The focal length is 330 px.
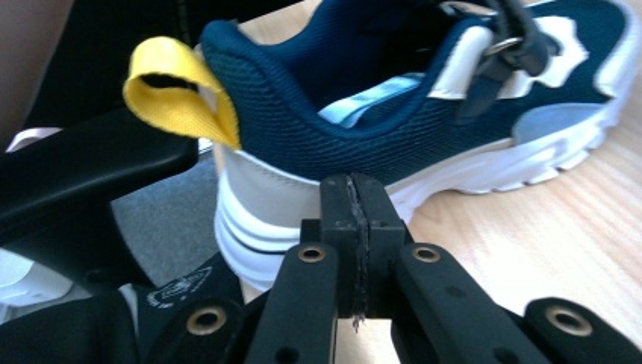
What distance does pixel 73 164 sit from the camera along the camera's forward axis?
0.849 ft

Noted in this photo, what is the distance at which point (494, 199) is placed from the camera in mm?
162

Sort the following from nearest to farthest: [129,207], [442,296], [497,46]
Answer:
[442,296] → [497,46] → [129,207]

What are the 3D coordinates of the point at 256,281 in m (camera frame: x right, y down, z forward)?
(-0.029, 0.046, 0.150)

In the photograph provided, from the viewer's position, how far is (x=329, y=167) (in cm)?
10.4

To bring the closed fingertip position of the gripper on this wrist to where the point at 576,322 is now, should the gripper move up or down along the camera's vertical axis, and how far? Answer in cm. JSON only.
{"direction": "down", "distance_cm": 1.7}

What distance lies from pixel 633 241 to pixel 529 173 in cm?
4.8

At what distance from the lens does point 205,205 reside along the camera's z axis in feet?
3.323

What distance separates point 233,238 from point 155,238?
0.958 metres

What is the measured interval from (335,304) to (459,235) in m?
0.114

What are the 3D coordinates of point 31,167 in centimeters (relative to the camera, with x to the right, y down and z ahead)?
(-23.3, -1.1, 26.3)

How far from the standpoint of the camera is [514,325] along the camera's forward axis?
5.2cm

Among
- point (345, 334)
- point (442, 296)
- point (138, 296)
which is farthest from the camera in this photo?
point (138, 296)

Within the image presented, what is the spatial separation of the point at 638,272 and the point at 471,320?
13.1 cm

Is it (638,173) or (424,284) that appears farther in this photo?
(638,173)

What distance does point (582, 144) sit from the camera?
0.519 feet

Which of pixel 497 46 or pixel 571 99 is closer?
pixel 497 46

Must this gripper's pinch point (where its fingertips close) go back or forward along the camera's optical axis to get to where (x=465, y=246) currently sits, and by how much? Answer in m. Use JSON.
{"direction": "forward", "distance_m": 0.039}

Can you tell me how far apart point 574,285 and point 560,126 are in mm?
69

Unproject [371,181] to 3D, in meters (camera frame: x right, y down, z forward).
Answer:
(0.016, 0.000, 0.100)

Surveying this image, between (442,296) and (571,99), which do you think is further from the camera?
(571,99)

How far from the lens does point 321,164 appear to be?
0.103 meters

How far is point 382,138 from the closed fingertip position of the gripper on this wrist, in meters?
0.027

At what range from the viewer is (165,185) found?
1.088 metres

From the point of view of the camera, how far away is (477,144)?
0.140 meters

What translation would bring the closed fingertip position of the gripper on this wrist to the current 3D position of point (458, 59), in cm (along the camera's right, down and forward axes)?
(3.9, -4.9, 0.2)

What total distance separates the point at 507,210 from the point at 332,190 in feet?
0.351
